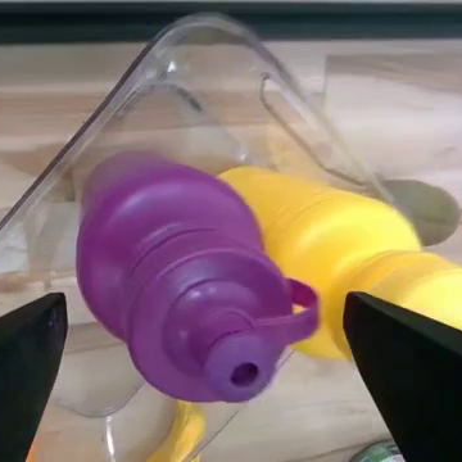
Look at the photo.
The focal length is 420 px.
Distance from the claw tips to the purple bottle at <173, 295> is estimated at 1.1 centimetres.
